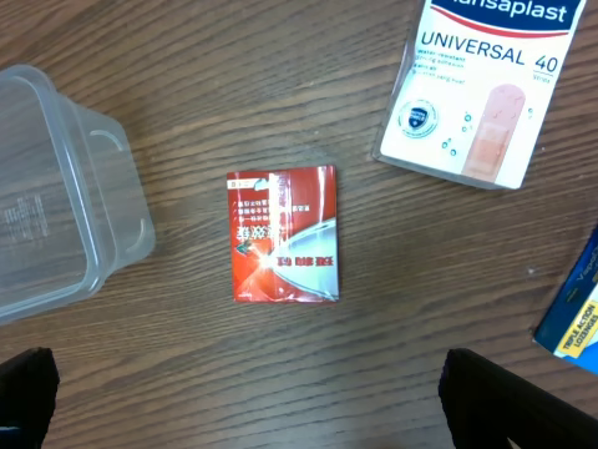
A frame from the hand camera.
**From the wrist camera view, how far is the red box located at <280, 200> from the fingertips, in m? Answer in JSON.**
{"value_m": 0.173}

